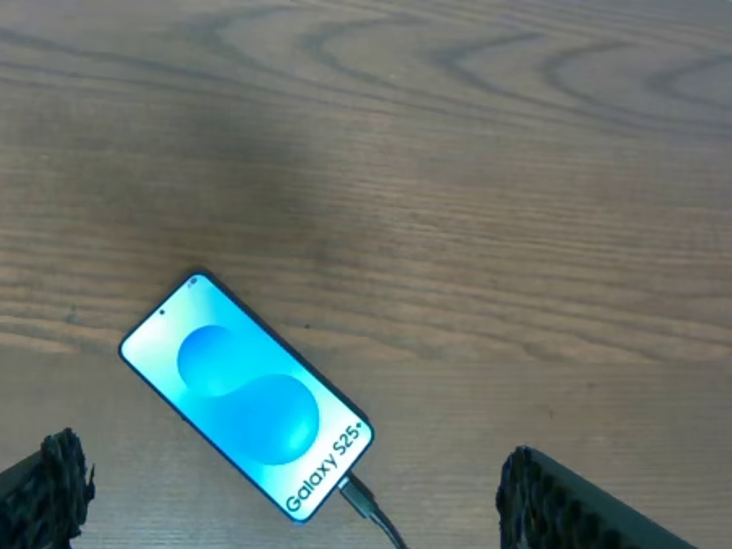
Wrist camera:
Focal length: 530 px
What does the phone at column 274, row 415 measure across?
74 millimeters
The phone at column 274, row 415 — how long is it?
155 millimeters
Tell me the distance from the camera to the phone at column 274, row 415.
324 millimeters
